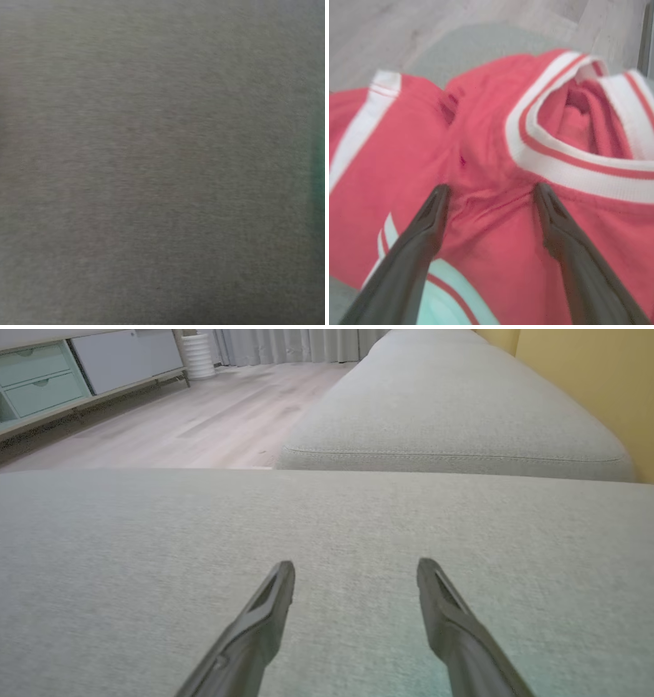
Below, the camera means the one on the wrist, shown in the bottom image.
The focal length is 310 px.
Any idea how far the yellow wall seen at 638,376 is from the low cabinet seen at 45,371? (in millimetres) 2454mm
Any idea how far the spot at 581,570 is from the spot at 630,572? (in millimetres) 29mm
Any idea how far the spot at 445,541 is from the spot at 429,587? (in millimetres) 115mm
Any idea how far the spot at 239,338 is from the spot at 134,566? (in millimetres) 3938mm
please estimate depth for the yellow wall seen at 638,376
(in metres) 0.449m
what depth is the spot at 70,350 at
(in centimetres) 188.5cm
